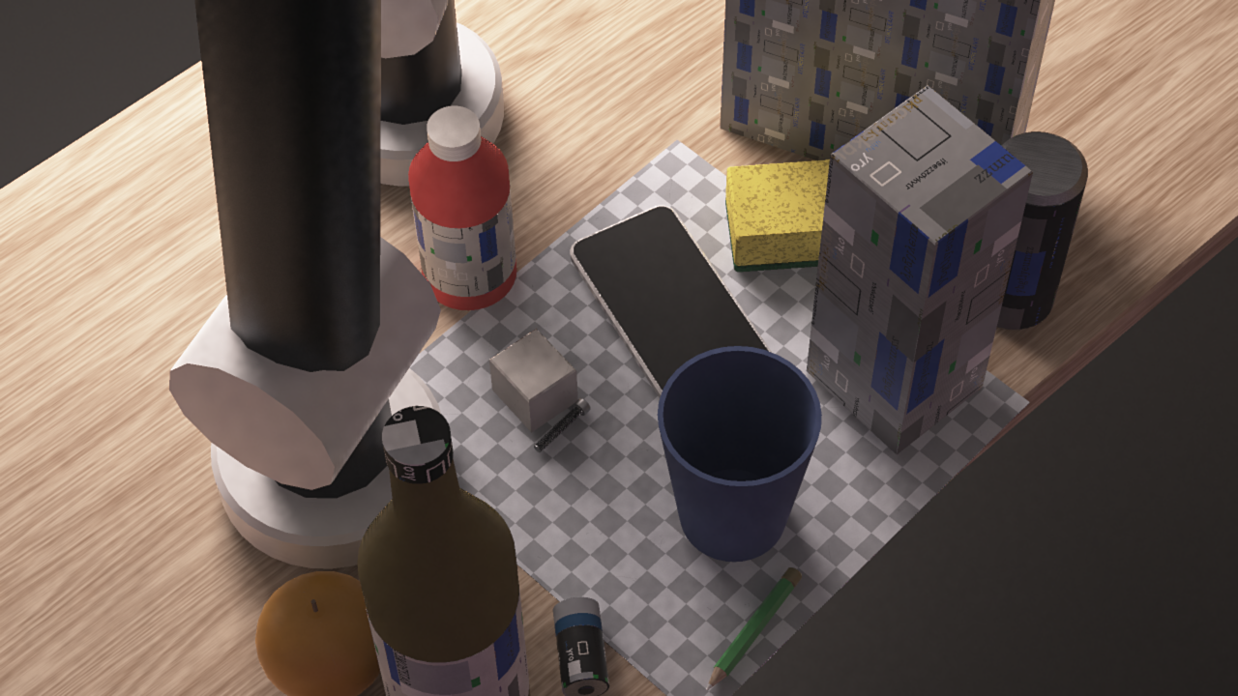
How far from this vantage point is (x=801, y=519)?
1302mm

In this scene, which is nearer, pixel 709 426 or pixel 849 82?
pixel 709 426

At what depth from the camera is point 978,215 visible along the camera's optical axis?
1160 millimetres

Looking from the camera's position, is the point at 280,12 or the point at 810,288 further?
the point at 810,288

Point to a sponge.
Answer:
[776,215]

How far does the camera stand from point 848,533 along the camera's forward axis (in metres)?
1.297

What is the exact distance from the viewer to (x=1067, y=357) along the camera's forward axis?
4.468 ft

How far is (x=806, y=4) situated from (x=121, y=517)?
0.500m

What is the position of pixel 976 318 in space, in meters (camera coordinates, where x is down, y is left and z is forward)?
(-0.016, -0.200, 1.262)

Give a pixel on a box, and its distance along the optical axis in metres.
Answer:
(913, 266), 1.178 metres

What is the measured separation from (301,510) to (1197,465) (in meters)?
1.122

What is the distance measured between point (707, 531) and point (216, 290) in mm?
357

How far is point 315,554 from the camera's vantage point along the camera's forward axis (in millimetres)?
1269

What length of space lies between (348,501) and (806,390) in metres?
0.266

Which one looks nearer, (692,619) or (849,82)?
(692,619)

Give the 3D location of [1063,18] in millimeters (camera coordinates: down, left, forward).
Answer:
(-220, -297, 1509)

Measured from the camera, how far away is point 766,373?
1243 millimetres

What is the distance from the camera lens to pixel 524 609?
127.3cm

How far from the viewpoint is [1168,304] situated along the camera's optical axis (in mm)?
2225
